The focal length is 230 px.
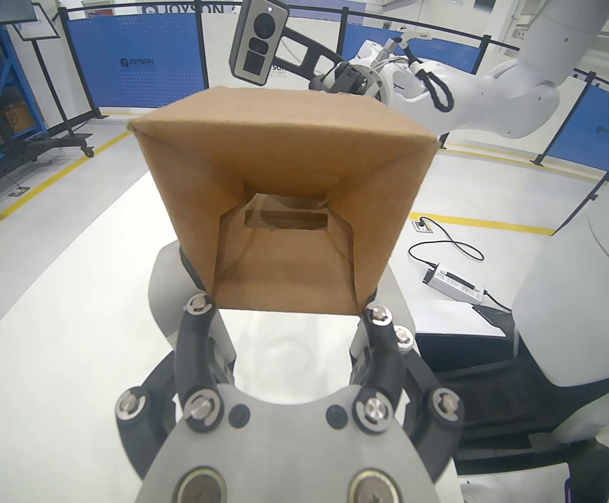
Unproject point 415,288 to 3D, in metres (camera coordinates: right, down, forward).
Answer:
(0.659, 0.173, 1.195)

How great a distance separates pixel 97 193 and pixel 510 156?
447.5cm

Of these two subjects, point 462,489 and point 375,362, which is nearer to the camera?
point 375,362

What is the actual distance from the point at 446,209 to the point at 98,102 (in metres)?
4.102

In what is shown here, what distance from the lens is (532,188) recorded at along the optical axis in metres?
2.169

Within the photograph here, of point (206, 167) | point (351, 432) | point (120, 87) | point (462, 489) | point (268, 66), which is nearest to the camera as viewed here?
point (351, 432)

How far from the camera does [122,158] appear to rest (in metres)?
1.997

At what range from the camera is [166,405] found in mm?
76

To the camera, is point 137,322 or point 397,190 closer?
point 397,190

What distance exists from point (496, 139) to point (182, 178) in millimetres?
4077

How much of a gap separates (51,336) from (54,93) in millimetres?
3254

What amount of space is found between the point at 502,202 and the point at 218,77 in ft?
10.342

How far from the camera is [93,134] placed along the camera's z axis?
2.371 metres

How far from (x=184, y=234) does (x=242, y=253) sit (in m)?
0.028

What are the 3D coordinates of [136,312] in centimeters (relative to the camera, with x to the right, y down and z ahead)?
(-22.2, 8.1, 31.8)

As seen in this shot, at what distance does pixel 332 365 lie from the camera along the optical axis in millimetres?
298

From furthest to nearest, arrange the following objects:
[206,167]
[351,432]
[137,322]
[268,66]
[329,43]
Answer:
[329,43], [137,322], [268,66], [206,167], [351,432]

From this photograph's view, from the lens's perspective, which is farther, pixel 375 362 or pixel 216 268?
pixel 216 268

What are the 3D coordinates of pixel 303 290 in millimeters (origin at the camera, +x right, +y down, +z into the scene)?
(6, 16, 106)

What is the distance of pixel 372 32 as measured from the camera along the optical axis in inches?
83.36

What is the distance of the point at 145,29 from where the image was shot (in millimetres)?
2155

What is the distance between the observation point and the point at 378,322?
0.088 m

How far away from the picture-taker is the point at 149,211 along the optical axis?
48.4 centimetres
